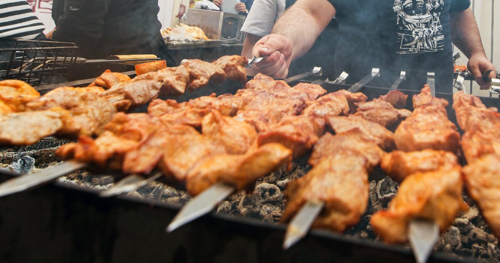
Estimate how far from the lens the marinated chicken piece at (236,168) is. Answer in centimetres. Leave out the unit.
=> 32.4
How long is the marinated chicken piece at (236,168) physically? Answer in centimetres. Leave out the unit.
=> 9.0
